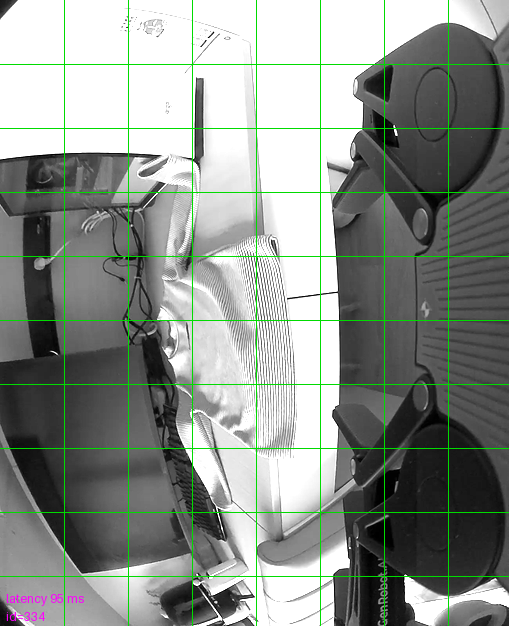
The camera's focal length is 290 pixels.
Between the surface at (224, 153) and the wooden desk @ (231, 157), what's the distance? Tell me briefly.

Looks like 0.9 in.

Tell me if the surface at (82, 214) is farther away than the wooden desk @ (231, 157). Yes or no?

Yes

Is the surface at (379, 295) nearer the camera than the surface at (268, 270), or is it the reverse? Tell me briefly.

The surface at (268, 270) is closer to the camera.

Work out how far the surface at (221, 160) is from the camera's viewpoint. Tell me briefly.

Somewhere near 17.1 in.

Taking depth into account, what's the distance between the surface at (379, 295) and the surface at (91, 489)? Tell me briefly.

Looks like 45.6 in.

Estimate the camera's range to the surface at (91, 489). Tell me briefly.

Estimated at 21.6 in.

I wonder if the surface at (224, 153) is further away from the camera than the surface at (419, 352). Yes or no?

Yes

